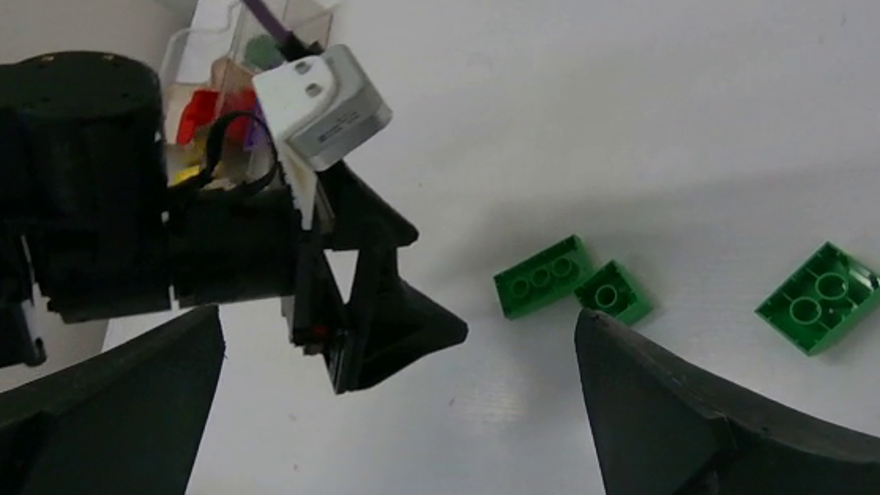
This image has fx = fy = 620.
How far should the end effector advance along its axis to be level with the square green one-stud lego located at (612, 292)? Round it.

Around 13cm

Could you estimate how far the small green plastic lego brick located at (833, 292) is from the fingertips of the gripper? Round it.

Around 25cm

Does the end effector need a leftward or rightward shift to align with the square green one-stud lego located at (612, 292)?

Right

